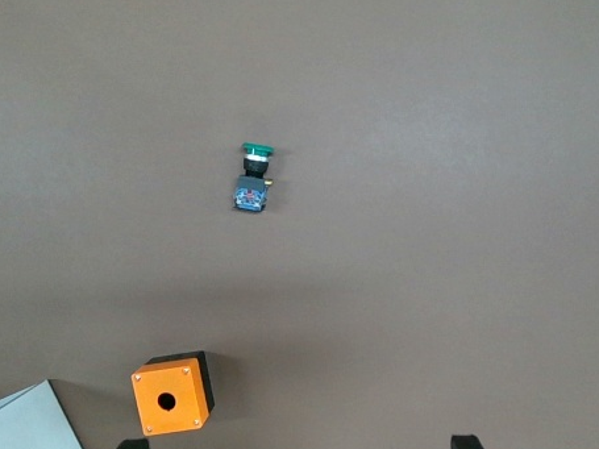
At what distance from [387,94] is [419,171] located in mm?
100

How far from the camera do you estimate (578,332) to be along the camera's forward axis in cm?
61.3

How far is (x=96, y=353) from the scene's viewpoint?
67.2cm

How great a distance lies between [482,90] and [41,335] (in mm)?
638

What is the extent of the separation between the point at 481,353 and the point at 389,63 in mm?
377

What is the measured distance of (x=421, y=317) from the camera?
631 millimetres

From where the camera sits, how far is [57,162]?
66.0 centimetres

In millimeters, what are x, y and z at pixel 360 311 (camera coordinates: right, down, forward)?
(77, 110, 638)

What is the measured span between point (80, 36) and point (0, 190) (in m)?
0.22

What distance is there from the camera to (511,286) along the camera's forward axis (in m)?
0.62

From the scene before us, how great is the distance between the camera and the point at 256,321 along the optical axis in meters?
0.65

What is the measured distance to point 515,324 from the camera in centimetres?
62.0

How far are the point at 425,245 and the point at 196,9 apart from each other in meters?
0.40

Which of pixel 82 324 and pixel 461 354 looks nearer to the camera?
pixel 461 354

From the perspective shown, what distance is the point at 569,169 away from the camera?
23.74 inches

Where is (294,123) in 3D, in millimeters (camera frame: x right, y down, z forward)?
(-5, -122, 630)

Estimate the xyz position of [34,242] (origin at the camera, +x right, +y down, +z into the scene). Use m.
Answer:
(-0.336, 0.025, 0.669)

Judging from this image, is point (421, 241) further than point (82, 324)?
No

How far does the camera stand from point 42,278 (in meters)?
0.67

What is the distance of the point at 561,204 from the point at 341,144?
280mm

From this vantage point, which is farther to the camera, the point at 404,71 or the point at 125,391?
the point at 125,391
